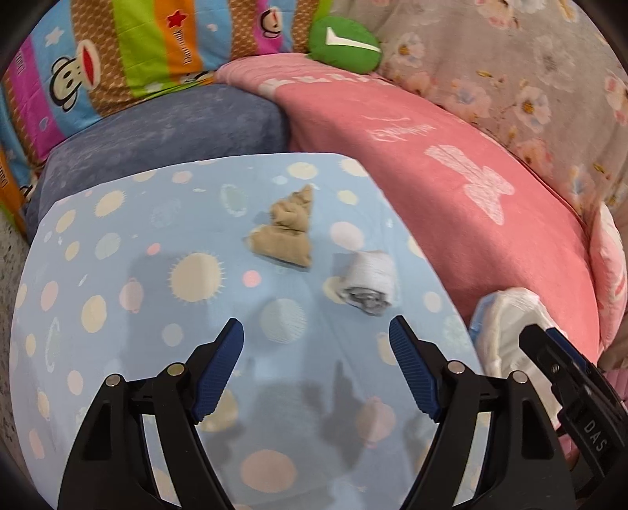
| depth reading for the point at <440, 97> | 77 centimetres |
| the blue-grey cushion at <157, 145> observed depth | 41 centimetres |
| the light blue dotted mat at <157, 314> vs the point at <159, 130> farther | the point at <159, 130> |
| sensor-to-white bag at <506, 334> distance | 34 centimetres |
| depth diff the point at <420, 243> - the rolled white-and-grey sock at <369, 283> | 22 centimetres |
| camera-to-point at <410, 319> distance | 26 centimetres |
